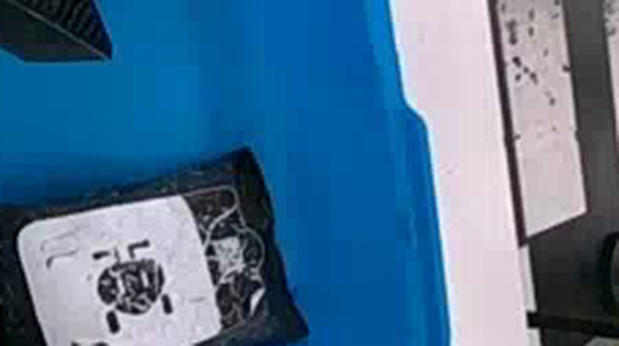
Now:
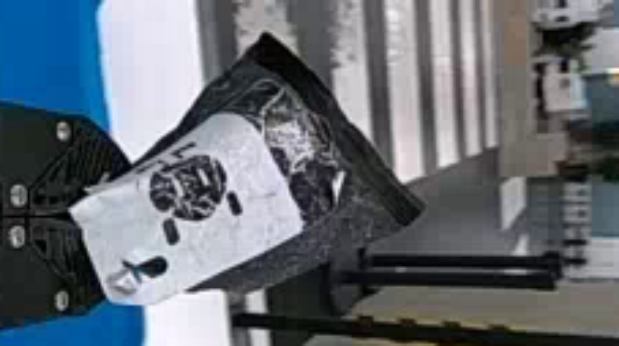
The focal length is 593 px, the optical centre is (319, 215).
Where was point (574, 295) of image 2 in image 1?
out of view
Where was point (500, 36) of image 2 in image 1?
out of view
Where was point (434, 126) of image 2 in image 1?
out of view
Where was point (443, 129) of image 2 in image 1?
out of view
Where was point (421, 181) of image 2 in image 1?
out of view
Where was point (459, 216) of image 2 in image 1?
out of view
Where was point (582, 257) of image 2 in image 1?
out of view
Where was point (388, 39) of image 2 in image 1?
out of view
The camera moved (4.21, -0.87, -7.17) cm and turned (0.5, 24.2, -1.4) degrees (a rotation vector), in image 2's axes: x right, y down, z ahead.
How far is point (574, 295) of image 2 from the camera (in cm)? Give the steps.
Same point in image 1: out of view, so can't triangulate
Depth ~ 258.0 cm
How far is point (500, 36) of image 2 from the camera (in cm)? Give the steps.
Same point in image 1: out of view, so can't triangulate
Depth ~ 643.0 cm
